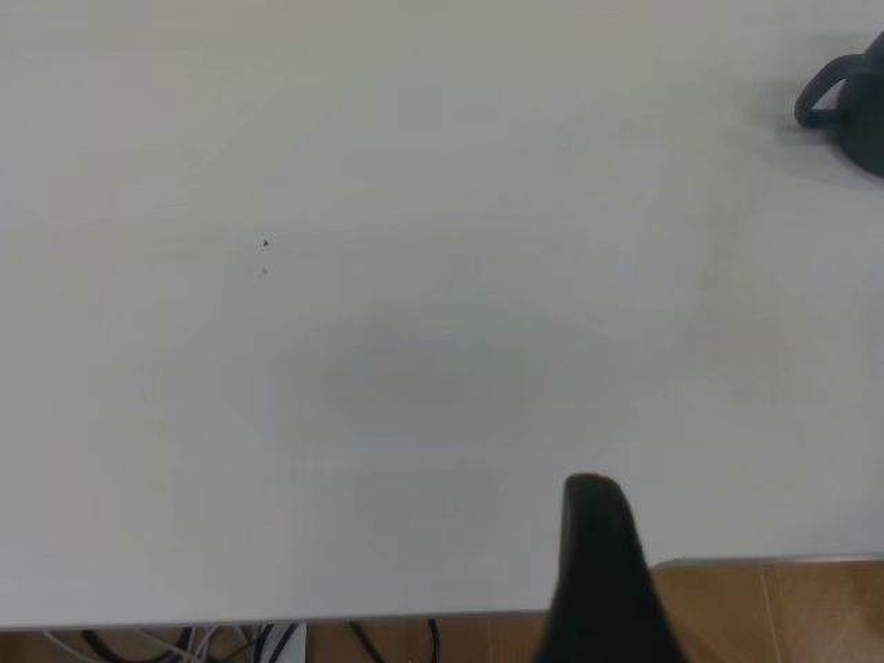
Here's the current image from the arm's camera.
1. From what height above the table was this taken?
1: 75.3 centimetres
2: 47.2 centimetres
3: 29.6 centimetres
2: 47.2 centimetres
